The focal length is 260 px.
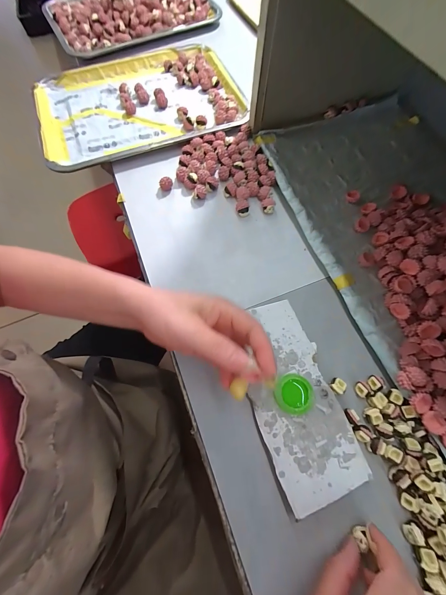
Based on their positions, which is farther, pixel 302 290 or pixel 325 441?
pixel 302 290

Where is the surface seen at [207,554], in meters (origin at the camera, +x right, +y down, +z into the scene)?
(-0.021, 0.344, 0.365)

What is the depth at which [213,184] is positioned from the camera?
0.38m

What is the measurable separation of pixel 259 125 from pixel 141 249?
0.910 ft

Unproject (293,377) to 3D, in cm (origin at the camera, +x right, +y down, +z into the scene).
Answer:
(7.4, 8.2, 27.4)

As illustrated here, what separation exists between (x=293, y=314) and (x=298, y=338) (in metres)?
0.03

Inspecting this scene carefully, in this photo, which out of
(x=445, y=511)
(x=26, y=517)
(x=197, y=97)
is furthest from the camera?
(x=197, y=97)

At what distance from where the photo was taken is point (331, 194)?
37.6 centimetres

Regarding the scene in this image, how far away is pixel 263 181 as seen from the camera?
37.6 centimetres

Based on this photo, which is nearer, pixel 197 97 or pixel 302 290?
pixel 302 290

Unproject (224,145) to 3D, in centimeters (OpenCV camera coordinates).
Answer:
(0.3, -25.0, 40.8)

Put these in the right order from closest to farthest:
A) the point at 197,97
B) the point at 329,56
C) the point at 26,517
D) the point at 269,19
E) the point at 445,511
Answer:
the point at 26,517 → the point at 445,511 → the point at 269,19 → the point at 329,56 → the point at 197,97

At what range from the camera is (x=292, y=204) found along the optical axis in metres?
0.36

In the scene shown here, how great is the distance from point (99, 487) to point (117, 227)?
680mm

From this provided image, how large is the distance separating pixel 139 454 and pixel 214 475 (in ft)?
0.62

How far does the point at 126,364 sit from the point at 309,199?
430mm

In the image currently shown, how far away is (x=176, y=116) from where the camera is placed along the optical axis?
0.45 metres

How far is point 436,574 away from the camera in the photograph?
0.743ft

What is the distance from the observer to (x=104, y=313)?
10.74 inches

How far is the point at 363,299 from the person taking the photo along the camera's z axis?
0.31m

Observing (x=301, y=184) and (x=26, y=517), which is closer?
(x=26, y=517)

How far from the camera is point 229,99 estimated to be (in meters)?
0.45

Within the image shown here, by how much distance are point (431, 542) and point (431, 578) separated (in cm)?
2.3
